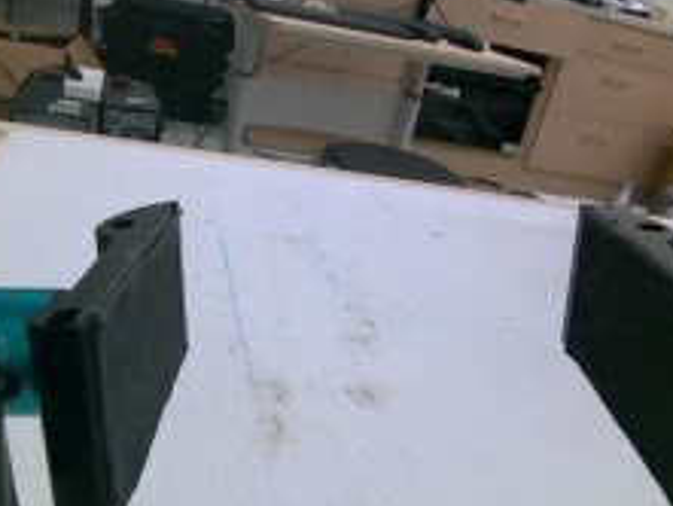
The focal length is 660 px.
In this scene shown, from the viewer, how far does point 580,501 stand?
0.23 m

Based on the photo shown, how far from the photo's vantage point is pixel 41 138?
431mm

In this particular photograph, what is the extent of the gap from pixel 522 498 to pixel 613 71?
10.513 feet

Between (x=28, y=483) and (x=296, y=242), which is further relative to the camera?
(x=296, y=242)

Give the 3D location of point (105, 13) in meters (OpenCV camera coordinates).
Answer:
(-0.938, -0.968, 2.592)

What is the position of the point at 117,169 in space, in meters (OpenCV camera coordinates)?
(-0.140, -0.053, 0.414)

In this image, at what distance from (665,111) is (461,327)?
334.0 centimetres

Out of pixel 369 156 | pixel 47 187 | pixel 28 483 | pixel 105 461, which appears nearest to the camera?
pixel 105 461

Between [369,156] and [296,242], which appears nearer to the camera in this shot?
[296,242]

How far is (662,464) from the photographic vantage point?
0.08 m

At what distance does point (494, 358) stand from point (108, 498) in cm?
25.5

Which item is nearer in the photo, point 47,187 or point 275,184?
point 47,187

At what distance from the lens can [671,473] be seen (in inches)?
3.21

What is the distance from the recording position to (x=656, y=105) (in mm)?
3180

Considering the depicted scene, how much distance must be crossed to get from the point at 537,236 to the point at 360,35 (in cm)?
122.0

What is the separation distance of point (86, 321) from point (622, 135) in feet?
11.41

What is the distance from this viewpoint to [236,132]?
1971mm

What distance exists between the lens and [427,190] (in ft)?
1.70

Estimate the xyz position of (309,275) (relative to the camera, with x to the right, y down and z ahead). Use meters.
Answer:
(-0.014, 0.011, 0.337)

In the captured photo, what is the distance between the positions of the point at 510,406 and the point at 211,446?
0.13m

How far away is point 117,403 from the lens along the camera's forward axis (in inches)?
2.88

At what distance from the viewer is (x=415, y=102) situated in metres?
2.17

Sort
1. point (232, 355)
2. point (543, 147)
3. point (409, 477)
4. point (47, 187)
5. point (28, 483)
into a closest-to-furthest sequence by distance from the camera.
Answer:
point (28, 483)
point (409, 477)
point (232, 355)
point (47, 187)
point (543, 147)
